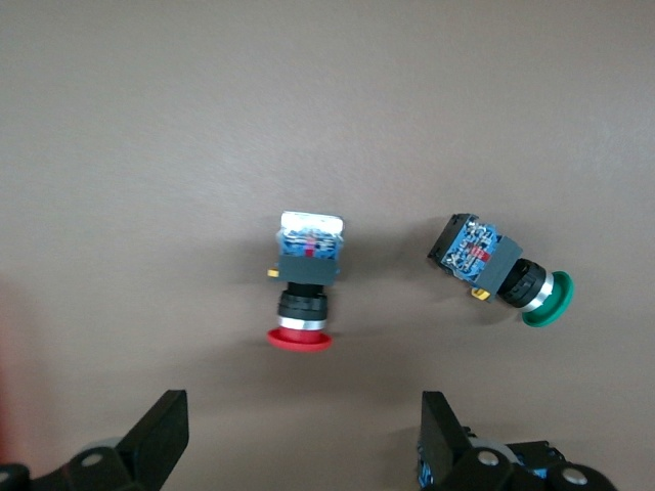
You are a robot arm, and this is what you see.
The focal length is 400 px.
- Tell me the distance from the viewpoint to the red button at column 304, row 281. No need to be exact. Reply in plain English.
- About 221 mm.
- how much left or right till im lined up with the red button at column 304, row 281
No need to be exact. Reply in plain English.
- 4 mm to the left.
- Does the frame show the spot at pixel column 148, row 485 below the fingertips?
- Yes.
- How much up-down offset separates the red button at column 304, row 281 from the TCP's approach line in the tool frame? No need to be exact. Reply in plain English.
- About 39 mm up.
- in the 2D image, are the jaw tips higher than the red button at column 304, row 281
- No.
